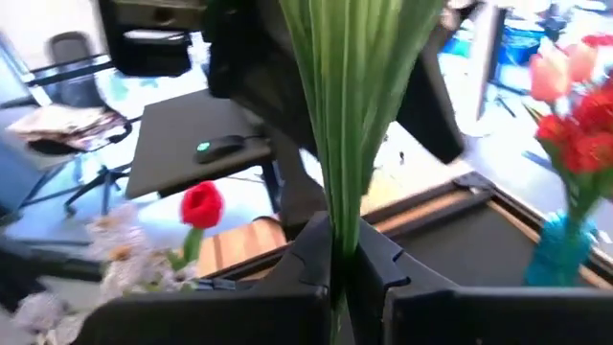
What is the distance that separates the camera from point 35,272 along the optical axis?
1.151ft

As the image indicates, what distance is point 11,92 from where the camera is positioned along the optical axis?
2.13 metres

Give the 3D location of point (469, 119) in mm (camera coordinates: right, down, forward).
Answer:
(1189, -407, 2344)

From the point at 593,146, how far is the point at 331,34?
0.977ft

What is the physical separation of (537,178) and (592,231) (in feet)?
6.03

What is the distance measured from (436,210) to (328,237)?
21.79 inches

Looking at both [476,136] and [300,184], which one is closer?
[300,184]

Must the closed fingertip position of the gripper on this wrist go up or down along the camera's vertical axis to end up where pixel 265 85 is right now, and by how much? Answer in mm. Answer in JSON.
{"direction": "up", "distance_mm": 51}

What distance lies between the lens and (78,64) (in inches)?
84.10

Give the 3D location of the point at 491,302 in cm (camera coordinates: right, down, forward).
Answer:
(2.0, 1.5, 3.5)

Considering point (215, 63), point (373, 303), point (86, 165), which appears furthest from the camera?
point (86, 165)

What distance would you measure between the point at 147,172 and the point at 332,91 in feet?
2.60

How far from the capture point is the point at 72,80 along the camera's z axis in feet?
7.11

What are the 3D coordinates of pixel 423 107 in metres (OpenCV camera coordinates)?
(0.043, -0.025, 0.120)

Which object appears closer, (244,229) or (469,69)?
(244,229)

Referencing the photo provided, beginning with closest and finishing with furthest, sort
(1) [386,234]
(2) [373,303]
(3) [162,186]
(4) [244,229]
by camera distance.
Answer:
(2) [373,303]
(1) [386,234]
(4) [244,229]
(3) [162,186]

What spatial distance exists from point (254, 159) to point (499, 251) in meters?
0.53

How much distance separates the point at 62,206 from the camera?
2.24m

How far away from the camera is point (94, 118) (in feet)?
6.06

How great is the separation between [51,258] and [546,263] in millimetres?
619

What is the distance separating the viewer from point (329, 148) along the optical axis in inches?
3.16

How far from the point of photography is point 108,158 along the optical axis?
2.39 meters

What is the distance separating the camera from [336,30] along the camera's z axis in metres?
0.07

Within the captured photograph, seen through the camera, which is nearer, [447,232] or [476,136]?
[447,232]

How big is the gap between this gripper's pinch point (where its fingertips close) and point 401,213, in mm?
513

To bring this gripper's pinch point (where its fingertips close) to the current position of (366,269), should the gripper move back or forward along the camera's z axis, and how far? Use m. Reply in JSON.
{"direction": "back", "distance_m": 0.037}

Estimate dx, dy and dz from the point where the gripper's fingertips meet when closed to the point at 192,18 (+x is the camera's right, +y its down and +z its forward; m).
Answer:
(-0.055, -0.076, 0.005)
